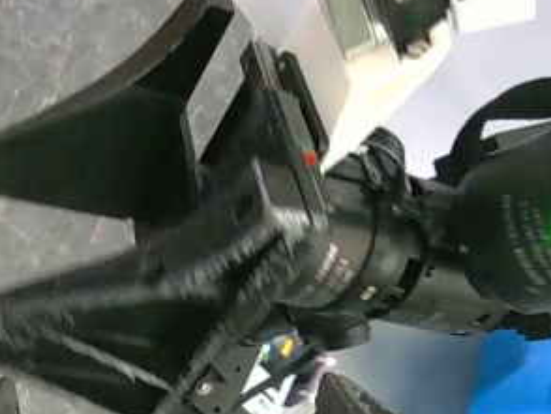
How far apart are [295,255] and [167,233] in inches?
1.52

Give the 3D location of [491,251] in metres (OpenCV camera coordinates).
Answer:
(0.066, 0.015, 0.237)

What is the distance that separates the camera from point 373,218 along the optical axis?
25.0cm

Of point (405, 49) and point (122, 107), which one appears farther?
point (122, 107)

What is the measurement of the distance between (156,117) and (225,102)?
391mm

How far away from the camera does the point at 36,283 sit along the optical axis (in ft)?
0.681

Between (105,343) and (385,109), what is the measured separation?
105 mm

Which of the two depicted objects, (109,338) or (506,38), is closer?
(109,338)

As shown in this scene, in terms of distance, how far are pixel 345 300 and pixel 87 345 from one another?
8.9 cm

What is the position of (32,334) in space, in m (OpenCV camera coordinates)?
(-0.072, 0.038, 0.210)

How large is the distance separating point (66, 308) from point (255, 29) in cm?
59.4

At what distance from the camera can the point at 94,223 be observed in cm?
52.0

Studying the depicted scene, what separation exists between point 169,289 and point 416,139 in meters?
0.620

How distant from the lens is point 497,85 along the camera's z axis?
0.720 metres

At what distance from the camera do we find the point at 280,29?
75.6 centimetres

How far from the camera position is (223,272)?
0.192 m

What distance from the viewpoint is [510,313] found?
29.3 centimetres

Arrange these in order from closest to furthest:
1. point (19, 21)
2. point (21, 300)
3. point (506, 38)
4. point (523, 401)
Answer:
point (21, 300) < point (19, 21) < point (506, 38) < point (523, 401)

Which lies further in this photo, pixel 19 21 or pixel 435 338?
pixel 435 338

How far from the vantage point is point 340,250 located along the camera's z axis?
0.241m

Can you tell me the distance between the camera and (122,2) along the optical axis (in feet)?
1.994

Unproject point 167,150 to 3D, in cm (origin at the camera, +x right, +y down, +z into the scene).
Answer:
(-4.1, -2.1, 27.9)

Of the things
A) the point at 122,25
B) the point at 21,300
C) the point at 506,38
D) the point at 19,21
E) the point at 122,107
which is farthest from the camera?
the point at 506,38
